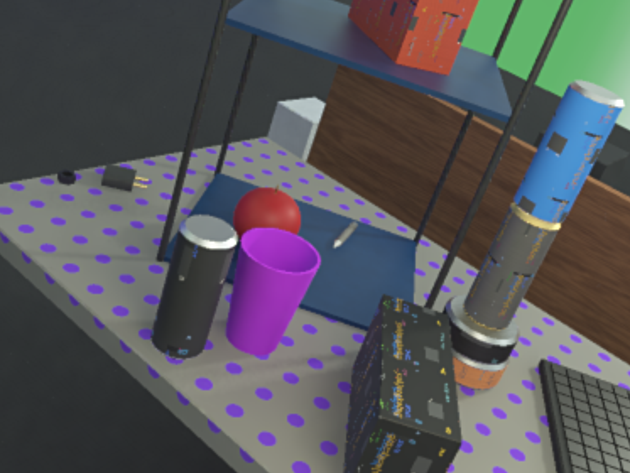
### which is nearer, the charger at (x=120, y=178) or the surface at (x=392, y=299)
the surface at (x=392, y=299)

### Which is closer to where the photo was taken from, the box at (x=401, y=413) or the can at (x=568, y=151)?
the box

### Tell me if the surface at (x=411, y=311) is nearer to the camera than 600 millimetres. Return a boolean.
false

### Which one is closer to the lens, the surface at (x=603, y=318) or the surface at (x=497, y=100), in this image?
the surface at (x=497, y=100)

